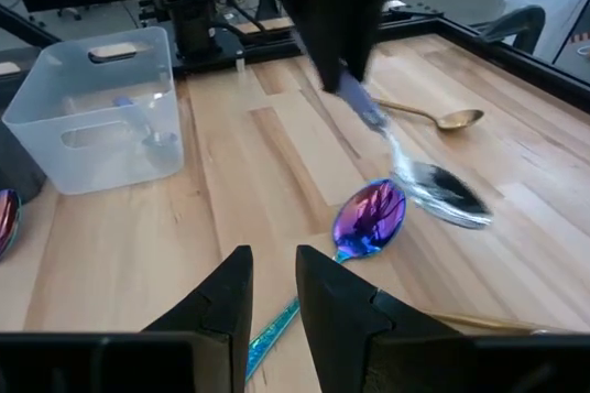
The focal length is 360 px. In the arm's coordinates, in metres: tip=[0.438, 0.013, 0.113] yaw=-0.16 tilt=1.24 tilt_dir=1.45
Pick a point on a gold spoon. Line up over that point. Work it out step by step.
Gold spoon: at (459, 120)
Where the gripper would land: below the image
Offset right in the image ≈ 0.198 m
Offset up in the image ≈ 0.258 m
Image right, in the arm's axes = (cos(yaw), sin(yaw)) = (cos(-0.16), sin(-0.16)) = (0.987, -0.159)
Image up, in the arm's axes = (-sin(yaw), cos(yaw)) = (0.159, 0.987)
Move = offset right × image right + offset up × image up = 0.198 × (0.987, -0.159) + 0.258 × (0.159, 0.987) = (0.236, 0.223) m
New position = tip + move = (0.438, 0.013) + (0.236, 0.223) = (0.674, 0.236) m
Distance to move = √(0.236² + 0.223²) = 0.325 m
Lined up to begin with (within 0.02 m)? 0.325 ≥ 0.02, so no
